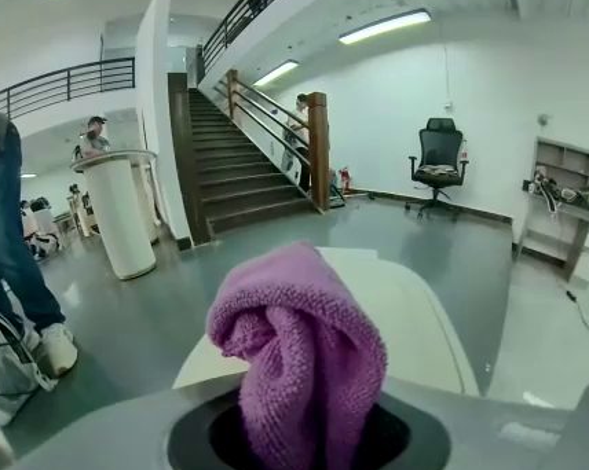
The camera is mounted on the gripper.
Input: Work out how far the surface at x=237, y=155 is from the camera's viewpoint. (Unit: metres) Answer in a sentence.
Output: From where the picture was taken, the surface at x=237, y=155 is about 2.68 metres away.
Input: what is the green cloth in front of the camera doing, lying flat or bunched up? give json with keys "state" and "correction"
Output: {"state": "bunched up", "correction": "the cloth is purple, not green"}
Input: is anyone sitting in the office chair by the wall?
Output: no, nobody is sitting in it.
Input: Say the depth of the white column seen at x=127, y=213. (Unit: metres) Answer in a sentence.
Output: The distance from the camera to the white column seen at x=127, y=213 is 1.08 metres.
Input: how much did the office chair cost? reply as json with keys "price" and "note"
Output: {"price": null, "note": "can't tell what the chair cost from a photo"}
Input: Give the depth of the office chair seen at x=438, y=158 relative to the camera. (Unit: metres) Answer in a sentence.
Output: In this image, the depth of the office chair seen at x=438, y=158 is roughly 2.07 metres.
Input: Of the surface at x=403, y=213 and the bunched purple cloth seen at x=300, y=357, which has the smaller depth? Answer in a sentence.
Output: Measured from the camera, the closer of the surface at x=403, y=213 and the bunched purple cloth seen at x=300, y=357 is the bunched purple cloth seen at x=300, y=357.
